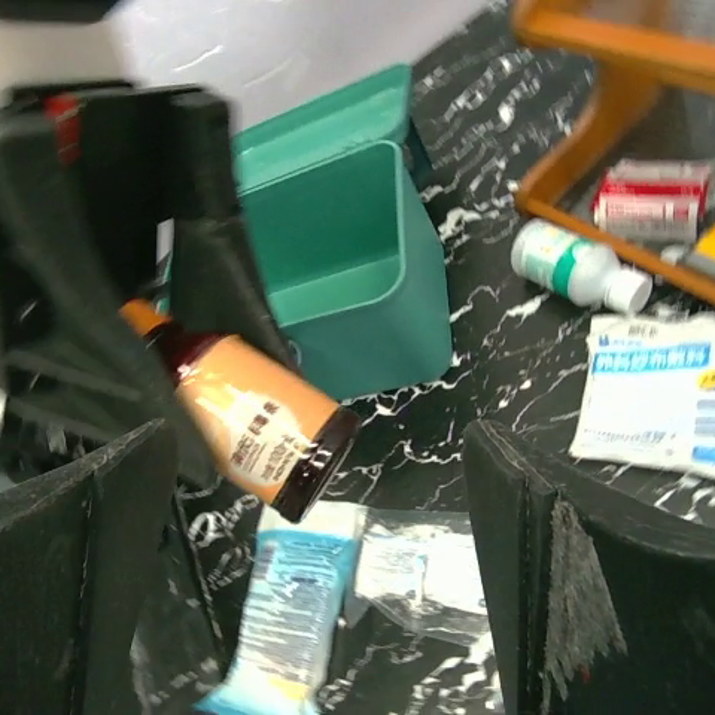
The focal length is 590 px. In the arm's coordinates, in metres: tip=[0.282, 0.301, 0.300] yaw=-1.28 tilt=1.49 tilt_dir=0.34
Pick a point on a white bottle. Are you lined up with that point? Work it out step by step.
White bottle: at (580, 268)
Going straight down, the gripper lands at: (536, 620)
Gap right in the image ~ 0.082 m
Gap up in the image ~ 0.217 m
Image right, in the arm's axes = (cos(yaw), sin(yaw)) = (cos(-1.28), sin(-1.28)) = (0.287, -0.958)
Image up, in the arm's axes = (-sin(yaw), cos(yaw)) = (0.958, 0.287)
Move = gap right * image right + gap up * image up = 0.082 * (0.287, -0.958) + 0.217 * (0.958, 0.287) = (0.231, -0.016) m
Target = tip + move = (0.282, 0.301) + (0.231, -0.016) = (0.513, 0.285) m
Length of the move = sqrt(0.231**2 + (-0.016)**2) = 0.232 m
Lined up (within 0.02 m)? 0.232 >= 0.02, so no
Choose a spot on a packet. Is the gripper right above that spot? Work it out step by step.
Packet: at (659, 401)
Going straight down, the gripper lands at: (536, 620)
Gap right in the image ~ 0.104 m
Gap up in the image ~ 0.118 m
Image right, in the arm's axes = (cos(yaw), sin(yaw)) = (cos(-1.28), sin(-1.28)) = (0.287, -0.958)
Image up, in the arm's axes = (-sin(yaw), cos(yaw)) = (0.958, 0.287)
Move = gap right * image right + gap up * image up = 0.104 * (0.287, -0.958) + 0.118 * (0.958, 0.287) = (0.143, -0.066) m
Target = tip + move = (0.282, 0.301) + (0.143, -0.066) = (0.425, 0.235) m
Length of the move = sqrt(0.143**2 + (-0.066)**2) = 0.157 m
Lined up (within 0.02 m)? 0.157 >= 0.02, so no
